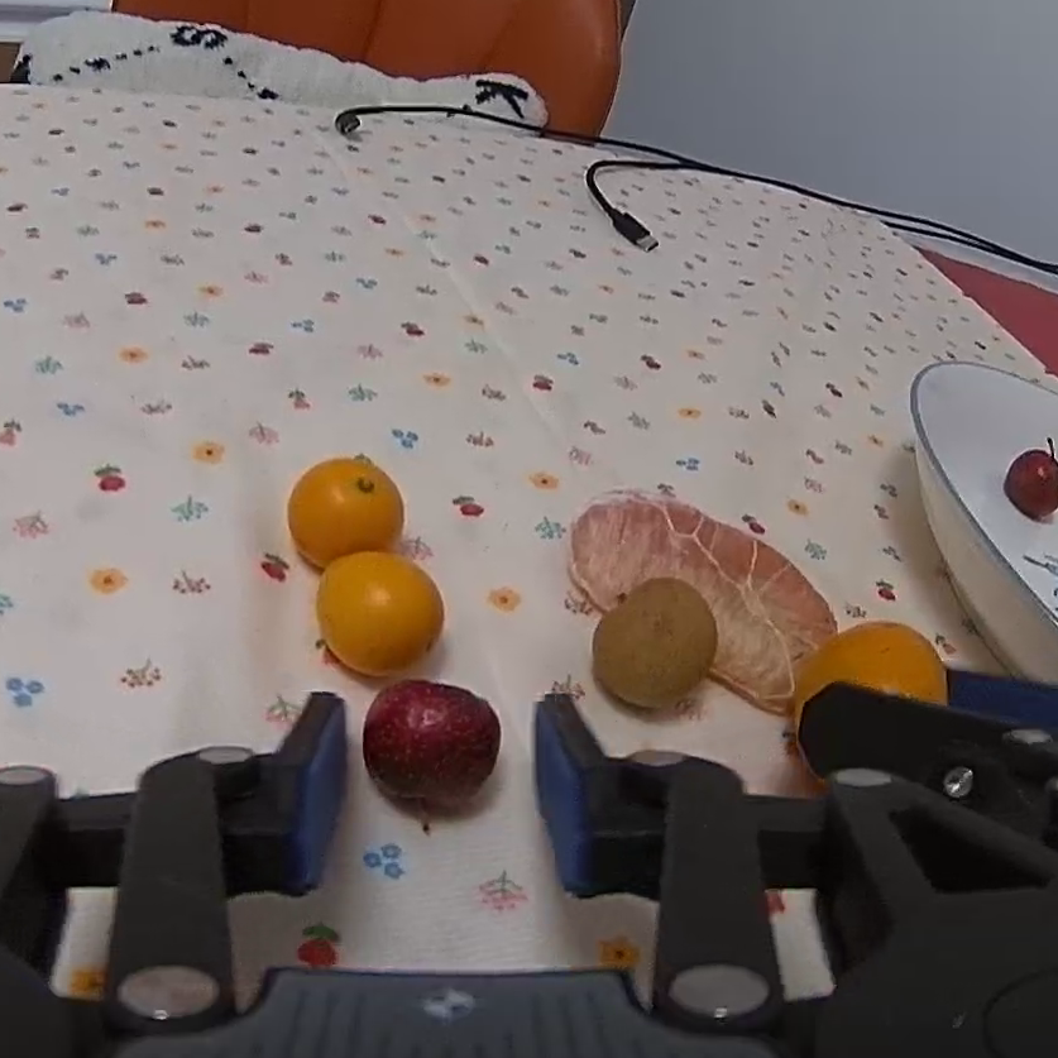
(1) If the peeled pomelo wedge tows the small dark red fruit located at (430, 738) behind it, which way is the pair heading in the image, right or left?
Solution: Right
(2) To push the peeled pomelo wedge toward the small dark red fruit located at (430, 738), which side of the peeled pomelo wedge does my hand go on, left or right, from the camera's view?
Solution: Right
